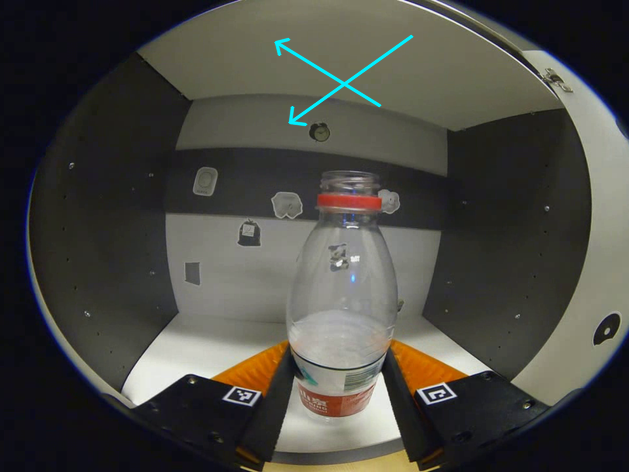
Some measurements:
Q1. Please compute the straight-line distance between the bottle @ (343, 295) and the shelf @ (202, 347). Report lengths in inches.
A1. roughly 11.8 inches

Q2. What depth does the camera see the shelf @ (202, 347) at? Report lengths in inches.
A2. roughly 9.7 inches

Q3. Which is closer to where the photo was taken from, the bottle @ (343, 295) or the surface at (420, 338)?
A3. the bottle @ (343, 295)

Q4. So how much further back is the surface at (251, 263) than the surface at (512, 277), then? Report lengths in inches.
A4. roughly 5.8 inches

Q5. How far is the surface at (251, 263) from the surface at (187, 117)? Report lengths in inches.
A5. roughly 12.5 inches

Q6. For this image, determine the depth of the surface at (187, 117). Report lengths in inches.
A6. roughly 10.1 inches

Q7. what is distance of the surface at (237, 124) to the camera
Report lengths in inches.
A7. roughly 10.8 inches

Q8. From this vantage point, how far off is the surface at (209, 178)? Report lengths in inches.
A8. roughly 11.4 inches

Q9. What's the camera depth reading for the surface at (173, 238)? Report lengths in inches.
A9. roughly 11.8 inches

